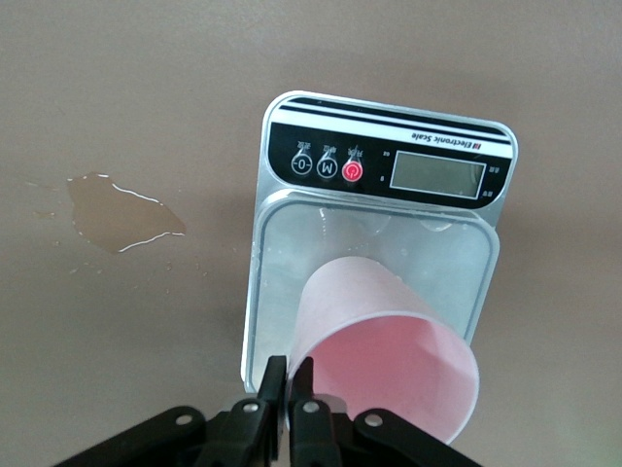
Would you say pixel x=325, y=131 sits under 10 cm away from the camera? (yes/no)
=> No
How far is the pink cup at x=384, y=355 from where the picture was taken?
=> From the lens, the pink cup at x=384, y=355 is about 20.6 cm away.
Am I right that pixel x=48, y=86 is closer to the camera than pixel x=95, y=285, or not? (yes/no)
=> Yes
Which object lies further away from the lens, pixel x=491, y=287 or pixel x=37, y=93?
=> Of pixel x=491, y=287 and pixel x=37, y=93, the one farther from the camera is pixel x=491, y=287.
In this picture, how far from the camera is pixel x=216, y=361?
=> Relative to the camera, pixel x=216, y=361 sits at a depth of 27.8 cm.
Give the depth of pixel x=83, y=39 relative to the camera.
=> The camera sees pixel x=83, y=39 at a depth of 20.2 cm.
